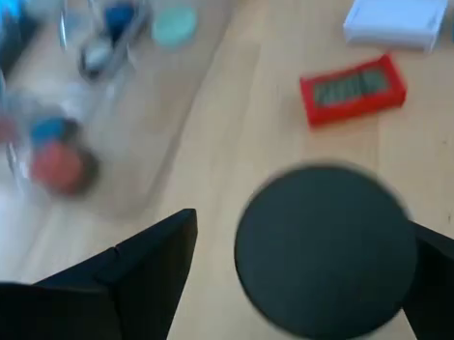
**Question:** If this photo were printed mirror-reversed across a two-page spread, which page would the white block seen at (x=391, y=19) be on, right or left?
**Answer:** left

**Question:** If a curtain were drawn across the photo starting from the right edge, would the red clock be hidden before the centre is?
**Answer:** yes

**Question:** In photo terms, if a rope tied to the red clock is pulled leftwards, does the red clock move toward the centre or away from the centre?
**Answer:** toward the centre

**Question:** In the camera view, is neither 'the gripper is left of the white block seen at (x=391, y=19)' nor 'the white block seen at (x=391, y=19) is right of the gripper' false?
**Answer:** yes

